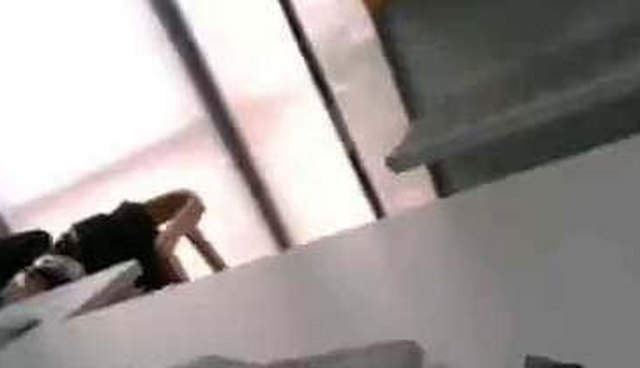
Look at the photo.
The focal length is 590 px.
Measured from the camera, pixel (x=205, y=92) is 2.02 metres away.
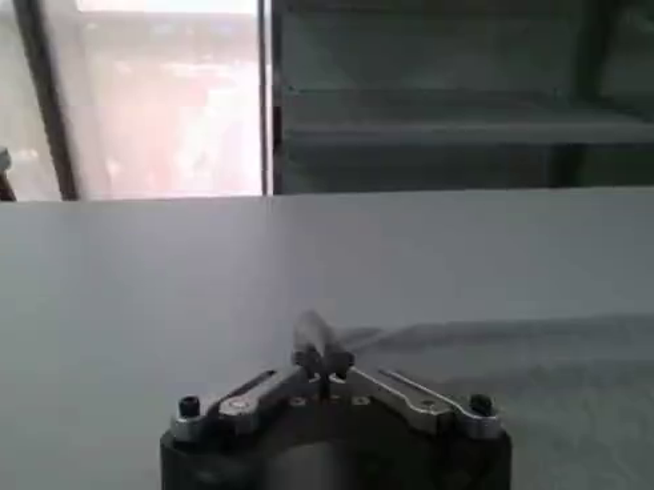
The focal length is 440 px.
Measured from the camera, the shirt at (x=561, y=366) is 0.23 metres away.
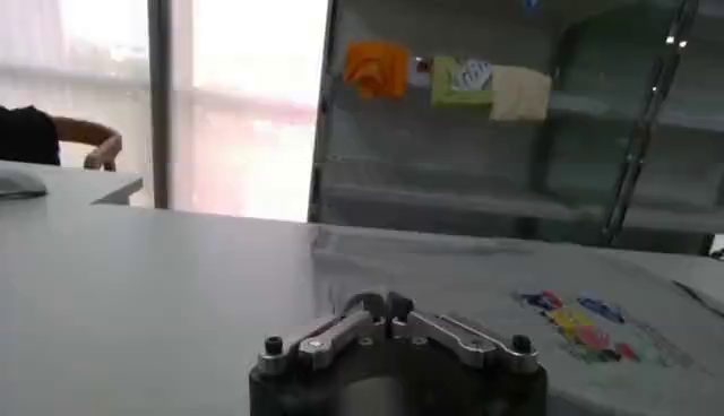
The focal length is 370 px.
Measured from the camera, the shirt at (x=475, y=283) is 0.51 metres away.
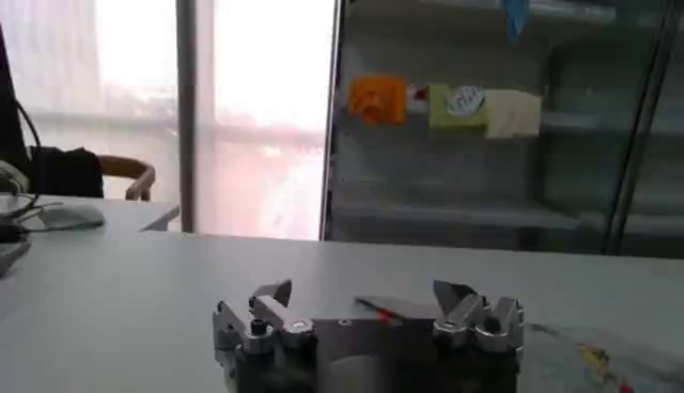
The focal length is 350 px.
Measured from the camera, pixel (x=57, y=297) is 0.42 metres away.
